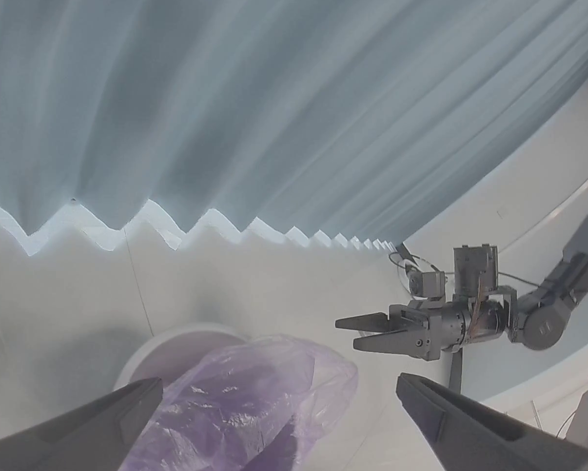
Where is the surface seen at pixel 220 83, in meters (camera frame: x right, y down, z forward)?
(-0.133, -0.290, 0.429)

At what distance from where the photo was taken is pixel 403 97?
63.0 centimetres

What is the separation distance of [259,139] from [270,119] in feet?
0.214

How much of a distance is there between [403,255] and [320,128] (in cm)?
189.2

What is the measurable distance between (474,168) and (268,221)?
143.2 cm

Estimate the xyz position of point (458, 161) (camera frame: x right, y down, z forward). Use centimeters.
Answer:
(87.5, -40.2, 120.3)

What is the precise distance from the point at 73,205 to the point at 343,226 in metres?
1.103

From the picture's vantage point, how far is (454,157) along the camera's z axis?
1147 millimetres

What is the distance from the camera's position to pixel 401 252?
2.222 metres

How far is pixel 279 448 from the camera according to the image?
0.800 feet

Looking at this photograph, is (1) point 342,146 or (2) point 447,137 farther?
(2) point 447,137

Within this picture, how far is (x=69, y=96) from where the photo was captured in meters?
0.251

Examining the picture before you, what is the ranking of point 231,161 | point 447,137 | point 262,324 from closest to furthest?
point 231,161 → point 262,324 → point 447,137

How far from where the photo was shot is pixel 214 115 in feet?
1.552

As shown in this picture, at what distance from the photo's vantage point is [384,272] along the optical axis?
166.3cm

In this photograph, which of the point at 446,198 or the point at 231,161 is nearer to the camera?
the point at 231,161

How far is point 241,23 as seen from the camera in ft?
1.104

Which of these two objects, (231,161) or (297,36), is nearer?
(297,36)

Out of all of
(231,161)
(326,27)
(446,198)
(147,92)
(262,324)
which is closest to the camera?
(147,92)

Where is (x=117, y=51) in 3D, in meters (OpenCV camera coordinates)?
(-0.255, -0.282, 0.277)

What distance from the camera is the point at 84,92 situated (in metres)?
0.276

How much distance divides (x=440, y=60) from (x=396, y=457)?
3.966 ft

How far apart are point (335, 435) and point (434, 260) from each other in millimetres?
1889
